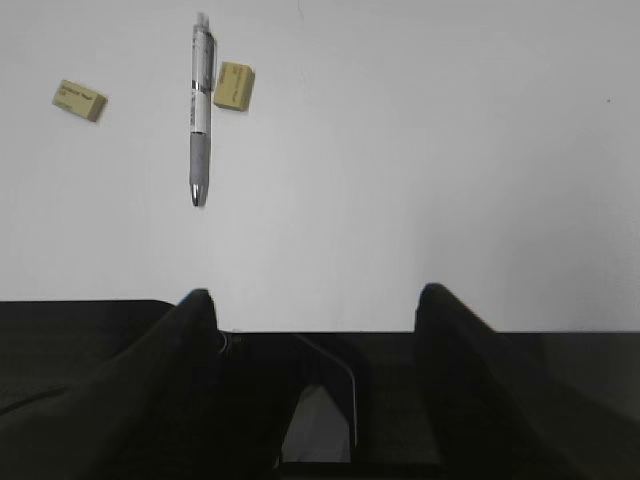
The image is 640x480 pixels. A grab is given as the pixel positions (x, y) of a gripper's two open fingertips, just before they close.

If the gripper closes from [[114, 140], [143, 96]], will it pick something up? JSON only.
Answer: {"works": false, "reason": "misses"}

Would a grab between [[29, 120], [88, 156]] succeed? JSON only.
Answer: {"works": false, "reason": "misses"}

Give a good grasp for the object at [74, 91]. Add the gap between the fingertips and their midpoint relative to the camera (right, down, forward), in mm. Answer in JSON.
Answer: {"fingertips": [[70, 128], [93, 76]], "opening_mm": 42, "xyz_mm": [-180, -90, 372]}

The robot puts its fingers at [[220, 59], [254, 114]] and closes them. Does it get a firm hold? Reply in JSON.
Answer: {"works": true}

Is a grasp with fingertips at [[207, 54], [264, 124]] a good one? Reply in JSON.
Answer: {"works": false, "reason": "blocked"}

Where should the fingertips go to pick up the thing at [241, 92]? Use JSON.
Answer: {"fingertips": [[226, 118], [243, 58]]}

